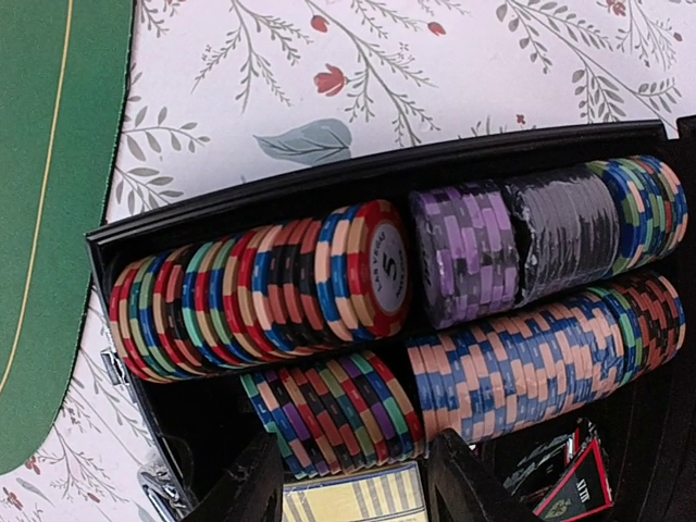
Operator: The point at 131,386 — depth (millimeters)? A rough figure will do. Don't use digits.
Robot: Ninety-eight millimetres.
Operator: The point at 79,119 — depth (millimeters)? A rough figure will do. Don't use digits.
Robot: One hundred fifteen millimetres.
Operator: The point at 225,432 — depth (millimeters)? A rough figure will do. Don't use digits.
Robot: One hundred twenty-two millimetres.
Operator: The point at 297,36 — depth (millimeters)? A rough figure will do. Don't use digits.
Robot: One hundred nineteen millimetres.
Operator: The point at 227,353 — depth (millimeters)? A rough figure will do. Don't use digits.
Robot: Ninety-four millimetres.
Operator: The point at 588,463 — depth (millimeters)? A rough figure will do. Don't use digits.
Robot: One hundred twenty-one millimetres.
